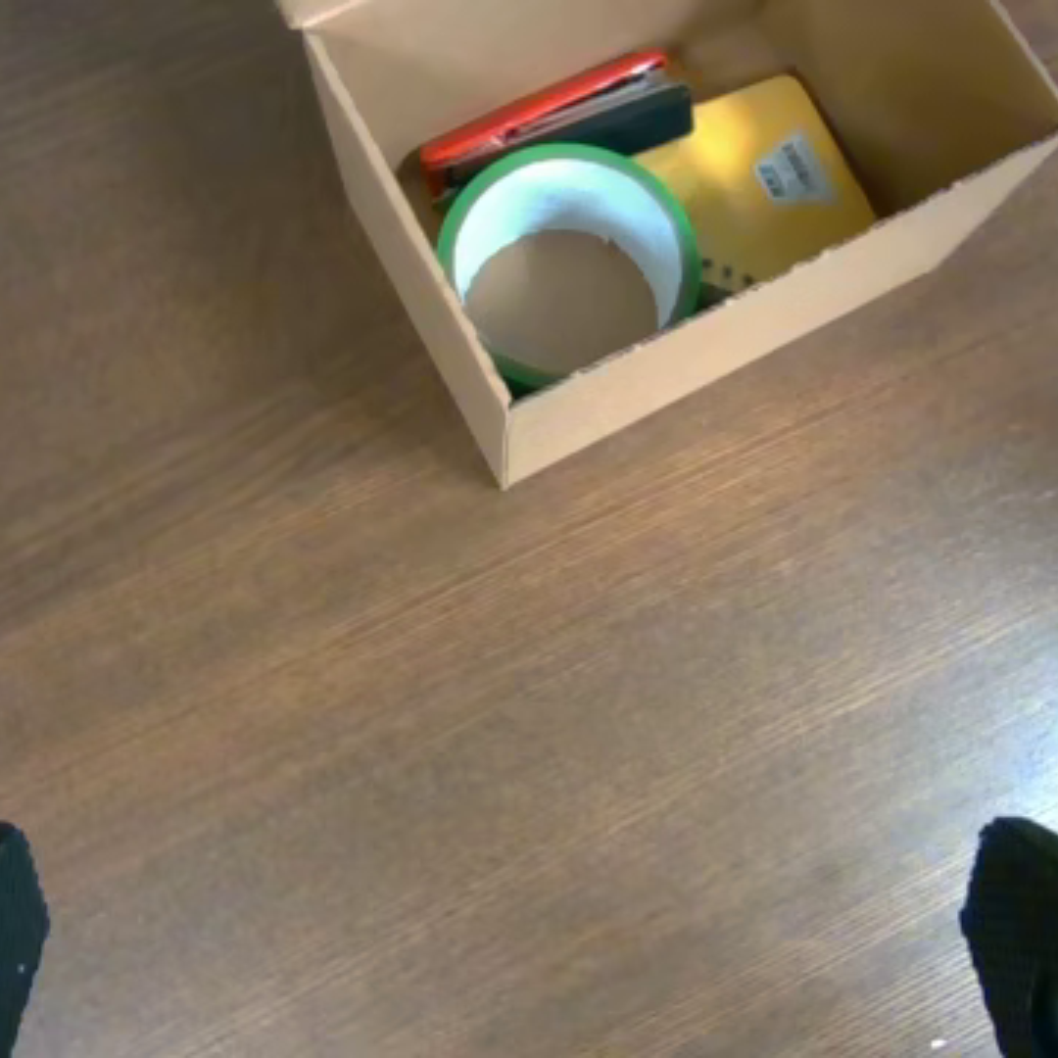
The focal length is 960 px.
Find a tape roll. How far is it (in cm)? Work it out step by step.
Location: (562, 186)
Edges: (452, 211), (696, 247)
Size in the image = √((696 − 452)² + (247 − 211)²) = 247 px
Actual size ≈ 8.4 cm
Depth = focal length × actual size ÷ size in the image = 960 × 8.4 ÷ 247 = 32.6 cm
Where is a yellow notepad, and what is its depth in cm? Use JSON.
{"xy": [759, 177], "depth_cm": 36.0}
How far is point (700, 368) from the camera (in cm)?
33.4
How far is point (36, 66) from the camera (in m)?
0.387
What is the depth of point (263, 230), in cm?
37.6
